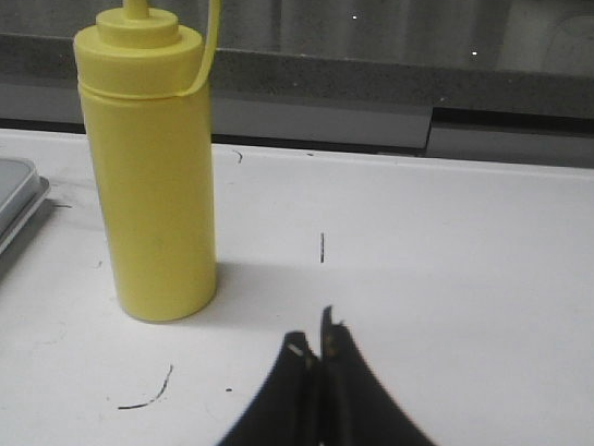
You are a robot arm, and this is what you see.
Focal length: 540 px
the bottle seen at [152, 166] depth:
0.268 m
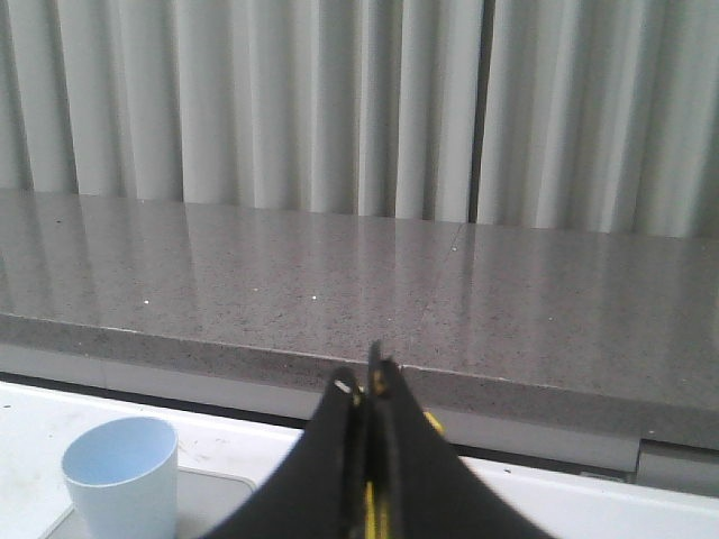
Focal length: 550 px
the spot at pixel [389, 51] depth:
1.123 m
